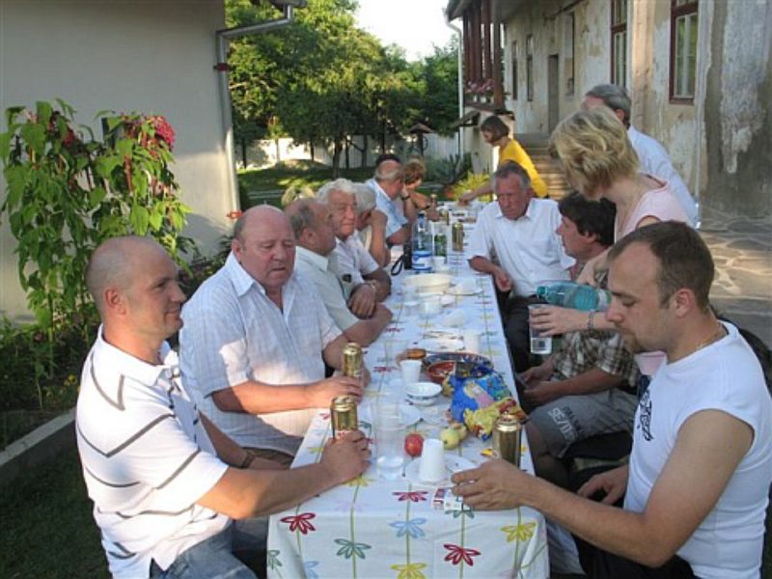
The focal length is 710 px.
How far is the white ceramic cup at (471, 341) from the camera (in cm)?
290.8
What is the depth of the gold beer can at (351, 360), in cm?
245.7
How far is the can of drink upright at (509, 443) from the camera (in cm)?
181.2
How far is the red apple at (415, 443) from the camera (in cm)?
196.4
